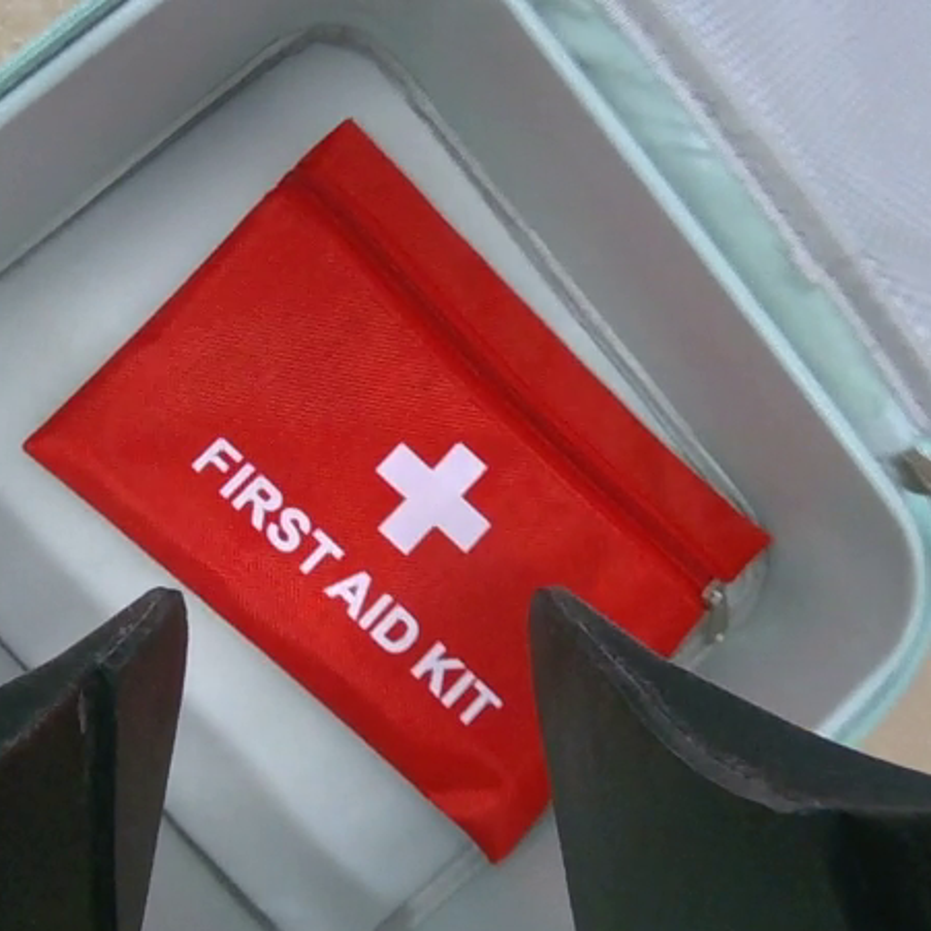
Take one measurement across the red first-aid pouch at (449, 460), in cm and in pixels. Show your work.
True span ≈ 13.0 cm
Edge pixels: (264, 650), (561, 346)
Apparent span = sqrt((561 - 264)^2 + (650 - 346)^2) = 425 px
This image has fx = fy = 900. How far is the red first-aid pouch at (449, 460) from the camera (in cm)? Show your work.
Depth = focal length * true span / apparent span = 900 * 13.0 / 425 = 27.5 cm
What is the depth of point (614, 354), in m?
0.293
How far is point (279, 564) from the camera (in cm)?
26.1
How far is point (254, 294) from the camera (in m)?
0.261
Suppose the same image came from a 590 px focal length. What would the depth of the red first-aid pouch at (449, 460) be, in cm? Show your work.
Depth = focal length * true span / apparent span = 590 * 13.0 / 425 = 18.0 cm
